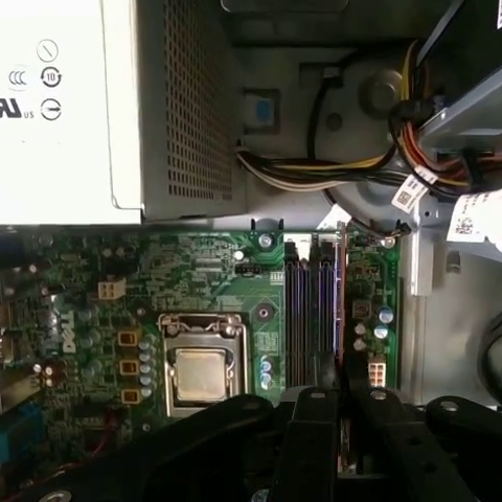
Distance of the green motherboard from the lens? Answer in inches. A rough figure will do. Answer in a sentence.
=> The depth at the green motherboard is 10 in.
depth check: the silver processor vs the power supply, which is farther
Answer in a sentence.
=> Between the silver processor and the power supply, the greater distance from the camera belongs to the silver processor.
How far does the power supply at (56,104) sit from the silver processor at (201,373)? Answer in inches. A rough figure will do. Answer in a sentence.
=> As the crow flies, the silver processor to the power supply is 7 in.
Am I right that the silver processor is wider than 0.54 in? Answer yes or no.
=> Yes
